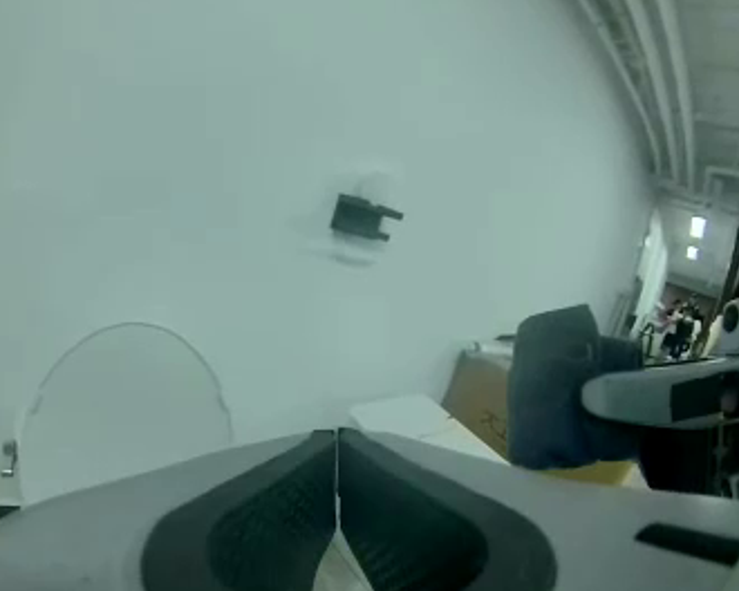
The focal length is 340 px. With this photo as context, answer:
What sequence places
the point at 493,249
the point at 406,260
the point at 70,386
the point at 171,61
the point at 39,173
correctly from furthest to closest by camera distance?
the point at 493,249
the point at 406,260
the point at 171,61
the point at 39,173
the point at 70,386

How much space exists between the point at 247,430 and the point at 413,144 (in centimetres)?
102.1

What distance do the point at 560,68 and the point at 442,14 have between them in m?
0.897

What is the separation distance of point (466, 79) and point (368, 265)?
741 millimetres

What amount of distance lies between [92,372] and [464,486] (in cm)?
51.1

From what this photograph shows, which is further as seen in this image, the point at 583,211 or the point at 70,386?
the point at 583,211

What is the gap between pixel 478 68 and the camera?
1.051m

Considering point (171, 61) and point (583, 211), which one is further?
point (583, 211)

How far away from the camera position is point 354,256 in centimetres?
99.2

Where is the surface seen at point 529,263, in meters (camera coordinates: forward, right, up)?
(1.688, 0.826, 0.157)

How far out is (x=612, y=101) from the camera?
74.46 inches

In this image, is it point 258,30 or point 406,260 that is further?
point 406,260

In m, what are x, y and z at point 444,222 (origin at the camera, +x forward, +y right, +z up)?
(1.185, 0.270, 0.256)

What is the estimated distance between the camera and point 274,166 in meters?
0.752

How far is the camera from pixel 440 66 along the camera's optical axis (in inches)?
37.41

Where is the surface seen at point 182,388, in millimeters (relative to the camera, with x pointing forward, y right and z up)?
(484, -293, -154)

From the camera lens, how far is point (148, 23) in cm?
46.8

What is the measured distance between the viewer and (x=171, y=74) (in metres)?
0.539

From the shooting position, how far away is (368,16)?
0.751 m

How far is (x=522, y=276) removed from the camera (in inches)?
66.32

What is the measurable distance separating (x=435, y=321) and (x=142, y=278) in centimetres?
104.1

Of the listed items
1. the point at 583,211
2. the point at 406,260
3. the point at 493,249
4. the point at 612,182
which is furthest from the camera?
the point at 612,182

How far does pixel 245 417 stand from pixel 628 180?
3.262m
